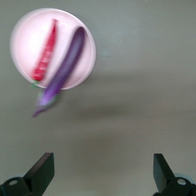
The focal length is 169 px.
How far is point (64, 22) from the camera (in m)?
0.425
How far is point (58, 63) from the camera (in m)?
0.446
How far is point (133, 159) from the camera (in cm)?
54.3
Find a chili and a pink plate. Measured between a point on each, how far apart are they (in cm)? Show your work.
Chili: pixel (46, 52), depth: about 41.6 cm
Pink plate: pixel (26, 35), depth: about 41.8 cm
Offset in the image plane: about 6.8 cm
Depth offset = 41.8 - 41.6 = 0.2 cm
Distance = sqrt(offset in the image plane^2 + depth offset^2) = sqrt(6.8^2 + 0.2^2) = 6.8 cm
